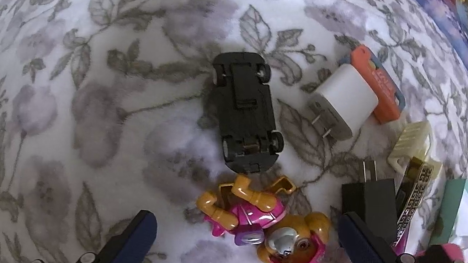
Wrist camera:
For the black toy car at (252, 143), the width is three centimetres.
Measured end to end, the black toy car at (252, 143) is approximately seven centimetres.
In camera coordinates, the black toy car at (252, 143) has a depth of thirteen centimetres.
